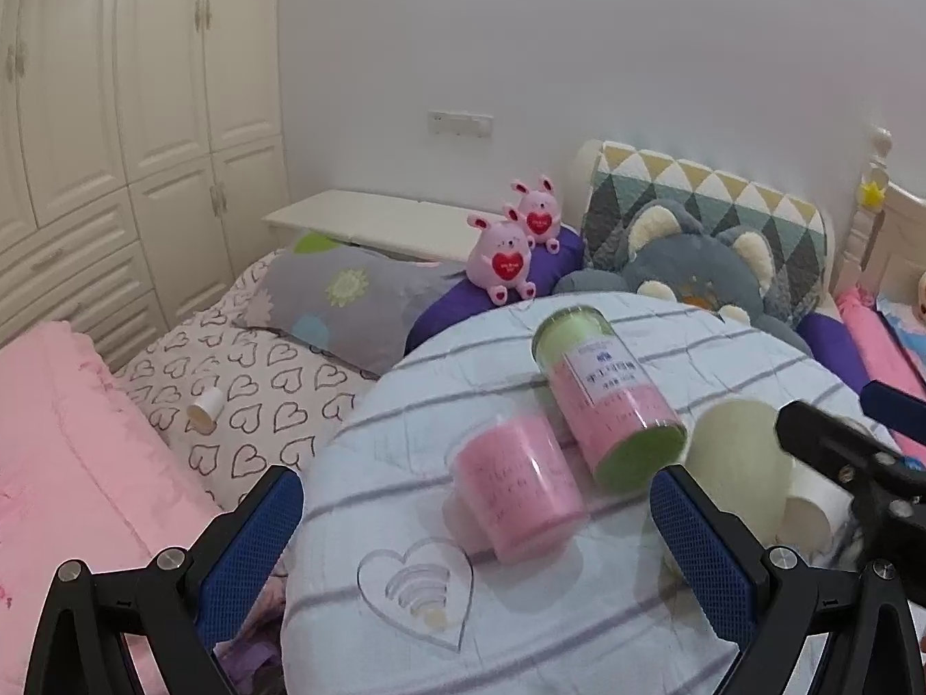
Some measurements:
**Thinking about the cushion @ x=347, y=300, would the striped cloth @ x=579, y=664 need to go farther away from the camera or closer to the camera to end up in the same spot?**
farther

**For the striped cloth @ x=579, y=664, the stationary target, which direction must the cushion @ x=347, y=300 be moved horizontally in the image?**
right

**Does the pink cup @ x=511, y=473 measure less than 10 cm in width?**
yes

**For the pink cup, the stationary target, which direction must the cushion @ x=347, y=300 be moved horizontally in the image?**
right

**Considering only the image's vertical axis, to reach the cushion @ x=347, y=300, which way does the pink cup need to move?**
up

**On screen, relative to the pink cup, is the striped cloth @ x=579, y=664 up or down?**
down

